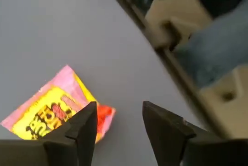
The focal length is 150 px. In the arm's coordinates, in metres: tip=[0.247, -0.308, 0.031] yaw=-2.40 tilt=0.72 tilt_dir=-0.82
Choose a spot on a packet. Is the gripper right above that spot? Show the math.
Packet: pixel (52, 115)
Where the gripper would land: (116, 117)
Offset right in the picture ≈ -0.055 m
Offset up in the picture ≈ 0.000 m
Picture right, in the arm's axes = (cos(yaw), sin(yaw)) = (cos(-2.40), sin(-2.40)) = (-0.737, -0.675)
Picture up, in the arm's axes = (-sin(yaw), cos(yaw)) = (0.675, -0.737)
Move = offset right * picture right + offset up * picture up = -0.055 * (-0.737, -0.675) + 0.000 * (0.675, -0.737) = (0.041, 0.037) m
Goal = tip + move = (0.247, -0.308) + (0.041, 0.037) = (0.288, -0.271) m
Length of the move = sqrt(0.041^2 + 0.037^2) = 0.055 m
Lined up (within 0.02 m)? 0.055 >= 0.02, so no
